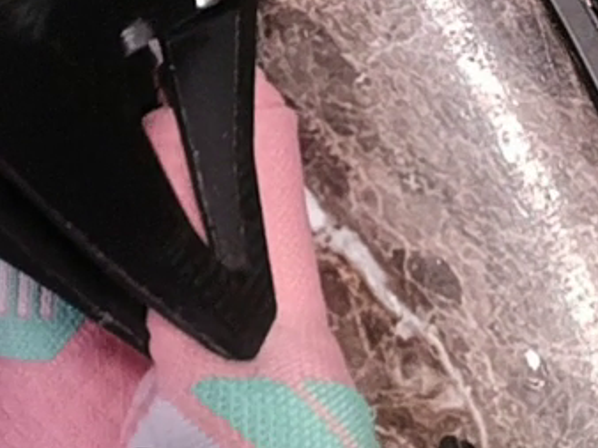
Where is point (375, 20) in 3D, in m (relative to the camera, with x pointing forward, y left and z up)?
(0.146, -0.020, 0.051)

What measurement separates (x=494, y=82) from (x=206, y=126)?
0.255 feet

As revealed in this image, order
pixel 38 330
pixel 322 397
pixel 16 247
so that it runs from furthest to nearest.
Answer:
pixel 38 330 → pixel 322 397 → pixel 16 247

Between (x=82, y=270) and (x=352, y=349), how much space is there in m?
0.073

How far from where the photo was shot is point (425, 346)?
5.61 inches

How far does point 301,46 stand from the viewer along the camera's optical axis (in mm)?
148

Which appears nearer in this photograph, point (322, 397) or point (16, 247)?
point (16, 247)

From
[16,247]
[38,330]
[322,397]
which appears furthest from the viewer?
[38,330]

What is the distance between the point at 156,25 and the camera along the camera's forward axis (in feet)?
0.259

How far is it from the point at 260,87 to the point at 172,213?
0.042 metres

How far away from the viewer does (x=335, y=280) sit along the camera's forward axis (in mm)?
145

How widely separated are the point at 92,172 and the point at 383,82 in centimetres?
8.9

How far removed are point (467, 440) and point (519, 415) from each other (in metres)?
0.014

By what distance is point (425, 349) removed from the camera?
143mm

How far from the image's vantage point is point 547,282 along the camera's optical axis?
0.140 metres

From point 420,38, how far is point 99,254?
0.099m

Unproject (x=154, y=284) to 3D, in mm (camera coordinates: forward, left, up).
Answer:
(90, 22, -9)

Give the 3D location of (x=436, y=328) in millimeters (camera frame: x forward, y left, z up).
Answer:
(142, -33, -25)

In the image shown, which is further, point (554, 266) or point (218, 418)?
point (554, 266)

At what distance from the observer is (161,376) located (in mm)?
104

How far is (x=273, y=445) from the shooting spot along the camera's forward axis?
10.1cm

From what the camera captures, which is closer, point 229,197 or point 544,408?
point 229,197

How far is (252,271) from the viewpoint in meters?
0.108
